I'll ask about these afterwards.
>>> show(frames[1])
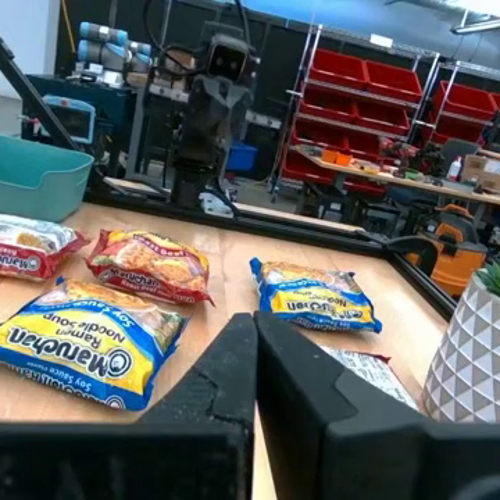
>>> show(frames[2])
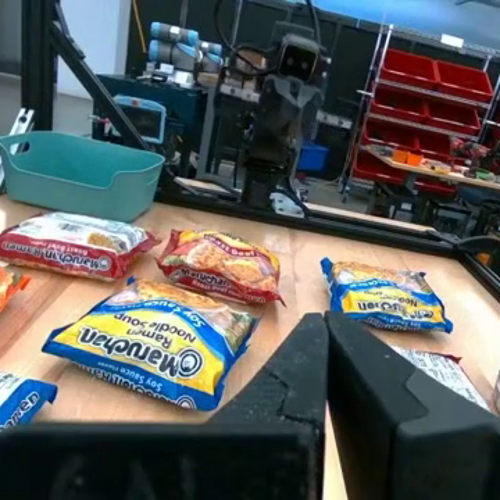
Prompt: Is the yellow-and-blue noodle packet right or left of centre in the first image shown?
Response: Left

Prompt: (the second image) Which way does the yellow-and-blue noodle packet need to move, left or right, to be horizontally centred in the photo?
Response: Right

